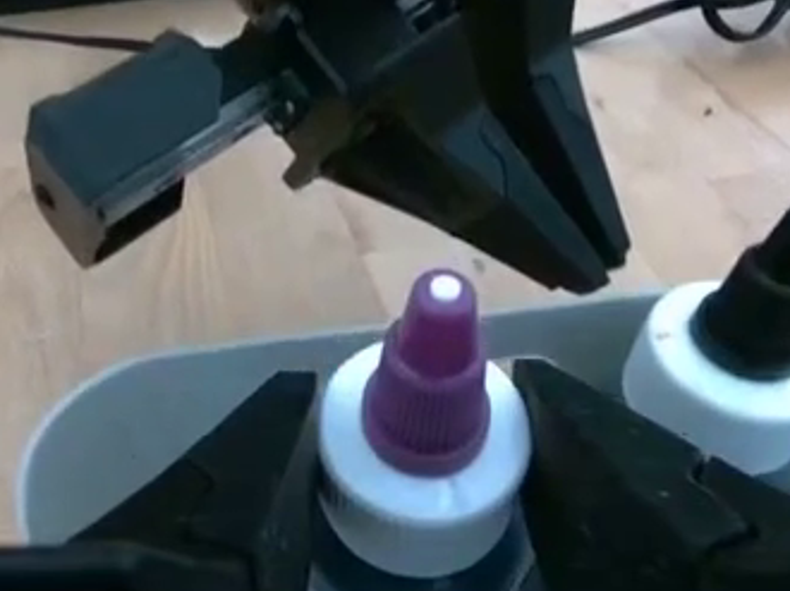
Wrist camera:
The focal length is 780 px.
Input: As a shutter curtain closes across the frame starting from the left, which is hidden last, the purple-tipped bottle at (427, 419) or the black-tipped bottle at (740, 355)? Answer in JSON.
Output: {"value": "the black-tipped bottle"}
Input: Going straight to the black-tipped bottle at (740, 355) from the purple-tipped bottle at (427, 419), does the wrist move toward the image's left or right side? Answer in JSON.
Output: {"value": "right"}
